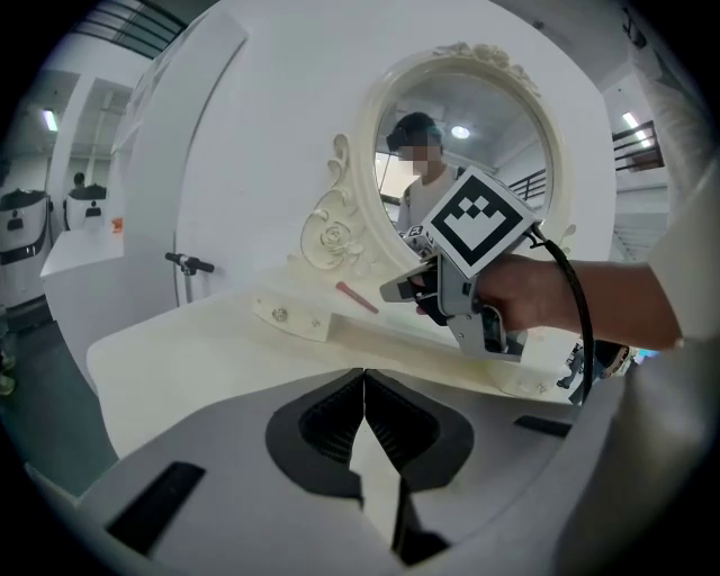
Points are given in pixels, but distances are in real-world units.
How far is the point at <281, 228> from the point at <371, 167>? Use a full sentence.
Taking depth into account, the point at <281, 228> and the point at <371, 167> are 10.7 inches apart.
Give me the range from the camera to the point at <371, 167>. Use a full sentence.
The camera is separated from the point at <371, 167> by 12.4 inches.
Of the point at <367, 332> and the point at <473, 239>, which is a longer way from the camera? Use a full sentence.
Measured from the camera, the farther of the point at <367, 332> and the point at <473, 239> is the point at <367, 332>.
